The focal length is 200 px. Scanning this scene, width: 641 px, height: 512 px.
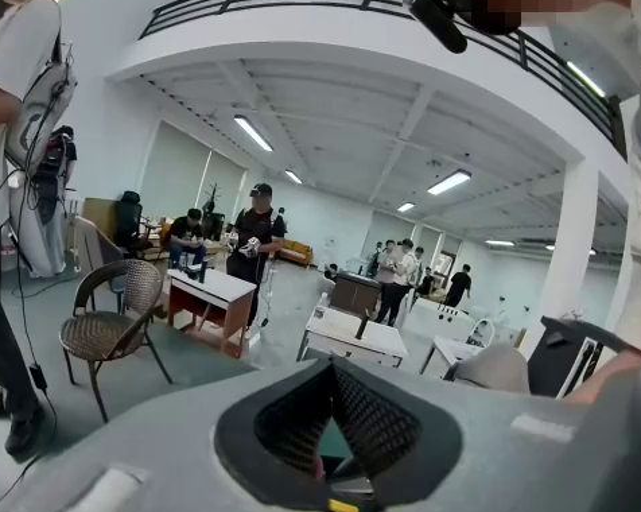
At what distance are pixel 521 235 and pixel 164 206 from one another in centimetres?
779.7

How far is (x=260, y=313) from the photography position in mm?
2884

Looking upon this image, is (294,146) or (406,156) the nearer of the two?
(406,156)

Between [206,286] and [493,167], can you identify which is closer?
[206,286]

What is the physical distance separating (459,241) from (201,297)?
17.019ft

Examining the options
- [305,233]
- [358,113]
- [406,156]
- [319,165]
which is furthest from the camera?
[305,233]

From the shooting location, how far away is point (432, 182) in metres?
3.491

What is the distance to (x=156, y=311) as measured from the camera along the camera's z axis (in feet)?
5.845

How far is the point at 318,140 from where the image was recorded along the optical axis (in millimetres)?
3361

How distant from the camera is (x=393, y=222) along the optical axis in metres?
4.780

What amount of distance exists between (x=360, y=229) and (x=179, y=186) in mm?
4313

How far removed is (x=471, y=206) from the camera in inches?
131.72

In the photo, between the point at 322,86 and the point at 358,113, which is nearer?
the point at 322,86

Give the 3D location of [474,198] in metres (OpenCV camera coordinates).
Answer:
(2.958, -1.124, 3.246)

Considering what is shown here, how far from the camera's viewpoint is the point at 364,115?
2.225 m

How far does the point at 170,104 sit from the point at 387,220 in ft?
17.084

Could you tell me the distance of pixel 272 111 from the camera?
2478 millimetres

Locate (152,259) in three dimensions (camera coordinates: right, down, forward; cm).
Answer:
(-317.8, 5.6, 328.2)

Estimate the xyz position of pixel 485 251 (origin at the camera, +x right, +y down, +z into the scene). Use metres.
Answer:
(4.060, -0.128, 4.138)

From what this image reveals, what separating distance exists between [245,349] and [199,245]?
2.132m

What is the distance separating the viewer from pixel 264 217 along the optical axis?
6.261 ft

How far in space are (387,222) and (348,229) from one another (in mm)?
989

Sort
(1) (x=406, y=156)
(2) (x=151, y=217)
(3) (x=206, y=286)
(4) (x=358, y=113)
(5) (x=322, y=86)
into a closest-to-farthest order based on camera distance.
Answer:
(3) (x=206, y=286) → (5) (x=322, y=86) → (4) (x=358, y=113) → (1) (x=406, y=156) → (2) (x=151, y=217)
